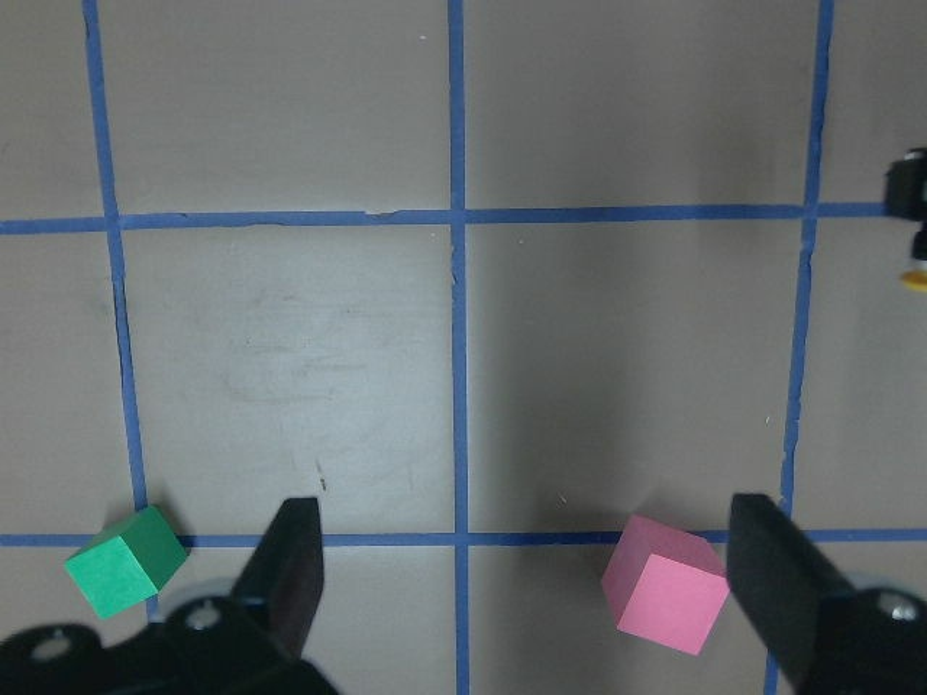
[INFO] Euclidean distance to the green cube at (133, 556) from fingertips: 15.4 in.
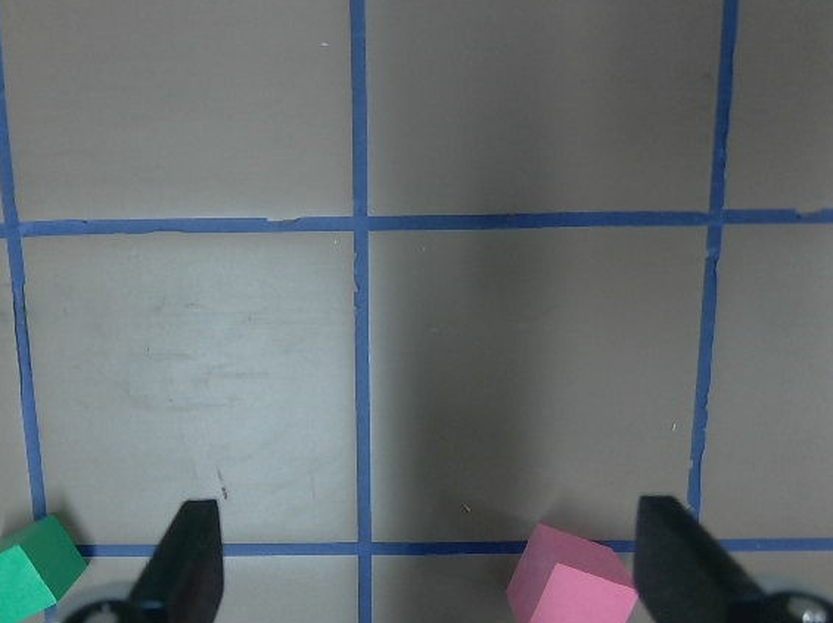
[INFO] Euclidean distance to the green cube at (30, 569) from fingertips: 15.6 in.
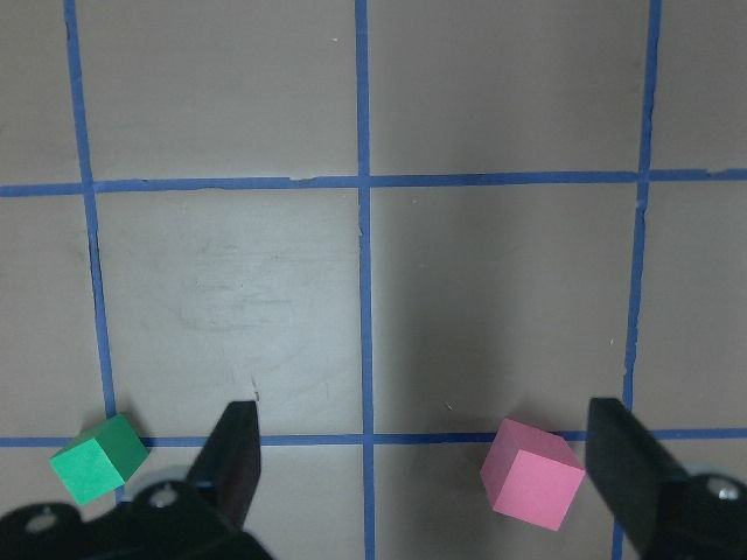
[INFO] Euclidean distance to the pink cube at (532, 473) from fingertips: 12.8 in.
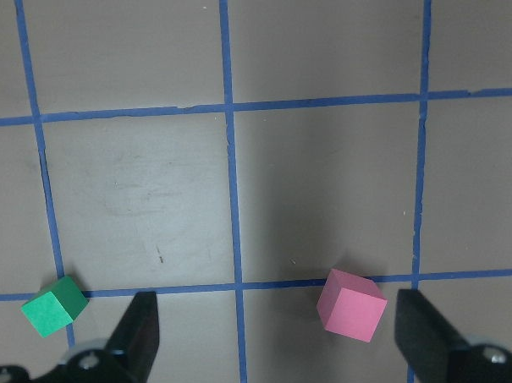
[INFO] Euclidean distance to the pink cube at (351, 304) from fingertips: 13.4 in.
